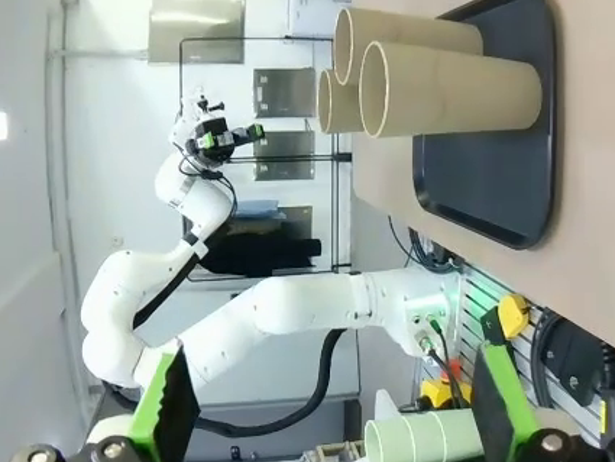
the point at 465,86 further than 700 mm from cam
no

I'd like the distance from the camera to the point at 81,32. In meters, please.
around 3.918 m

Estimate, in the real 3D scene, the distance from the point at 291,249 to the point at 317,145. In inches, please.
around 34.3 in

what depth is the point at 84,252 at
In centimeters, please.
around 416.8 cm

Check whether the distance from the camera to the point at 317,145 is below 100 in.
no

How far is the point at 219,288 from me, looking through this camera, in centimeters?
around 425.1 cm

